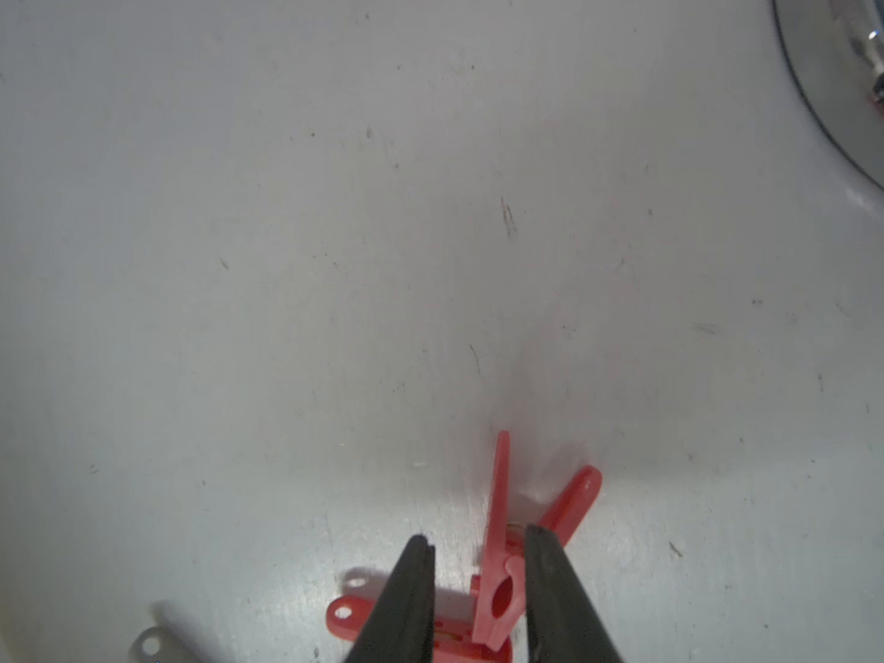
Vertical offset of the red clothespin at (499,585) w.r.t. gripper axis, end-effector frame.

Down by 1.2 in

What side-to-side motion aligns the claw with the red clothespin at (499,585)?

Right by 0.5 in

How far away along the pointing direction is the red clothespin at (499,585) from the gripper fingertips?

0.3 in

